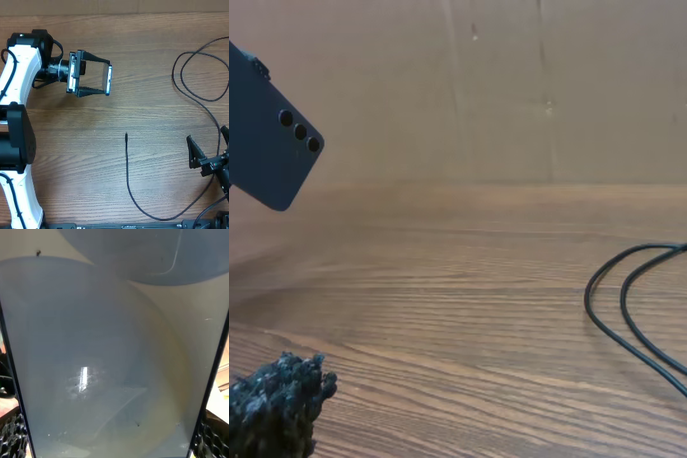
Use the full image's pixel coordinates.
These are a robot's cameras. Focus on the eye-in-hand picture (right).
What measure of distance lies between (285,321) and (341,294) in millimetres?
59

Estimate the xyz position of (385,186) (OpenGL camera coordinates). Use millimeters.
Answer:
(-126, 76, -762)

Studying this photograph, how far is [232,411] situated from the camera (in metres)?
0.074

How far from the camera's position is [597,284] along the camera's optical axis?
39.9 cm

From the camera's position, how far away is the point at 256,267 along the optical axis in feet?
1.916

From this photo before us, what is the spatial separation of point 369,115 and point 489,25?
0.265 m

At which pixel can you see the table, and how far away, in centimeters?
(448, 317), 40.7 centimeters

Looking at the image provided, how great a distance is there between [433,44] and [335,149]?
29.0 cm

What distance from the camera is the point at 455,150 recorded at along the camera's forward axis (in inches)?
27.29

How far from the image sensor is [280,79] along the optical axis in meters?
0.785

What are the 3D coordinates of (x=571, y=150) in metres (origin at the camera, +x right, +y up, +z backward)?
(0.171, 0.118, -0.603)

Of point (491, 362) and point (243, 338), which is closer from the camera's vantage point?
point (491, 362)

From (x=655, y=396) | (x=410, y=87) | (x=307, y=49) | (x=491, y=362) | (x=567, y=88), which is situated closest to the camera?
(x=655, y=396)

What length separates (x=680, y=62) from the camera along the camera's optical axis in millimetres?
483

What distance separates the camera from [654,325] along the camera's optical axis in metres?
0.334

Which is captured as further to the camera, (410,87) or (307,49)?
(307,49)

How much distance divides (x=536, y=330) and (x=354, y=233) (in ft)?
1.118

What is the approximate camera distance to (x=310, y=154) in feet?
1.212
